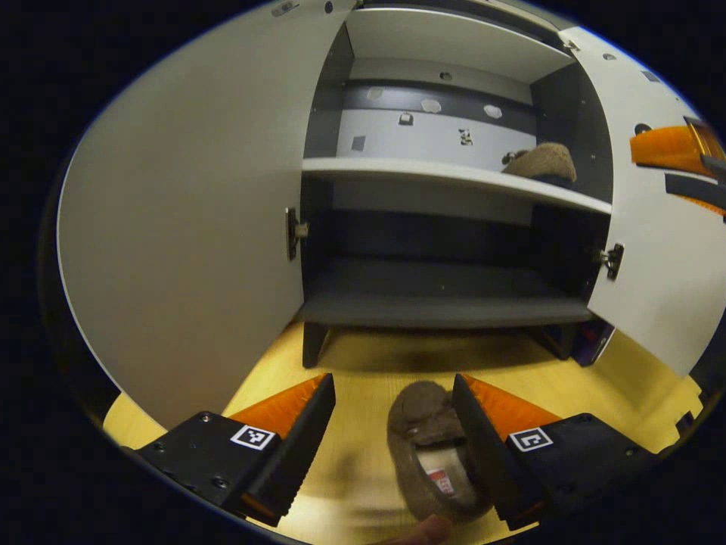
farther one between point (352, 320) and point (502, 166) - point (502, 166)
farther one between point (552, 301) and point (349, 95) - point (349, 95)
farther one between point (547, 194) and point (327, 189) - point (327, 189)
estimated depth of point (586, 235) - 25.7 centimetres
Euclidean point (327, 189)–point (349, 95) - 30.4 centimetres
point (547, 194) to point (586, 235) dist - 14.4 centimetres
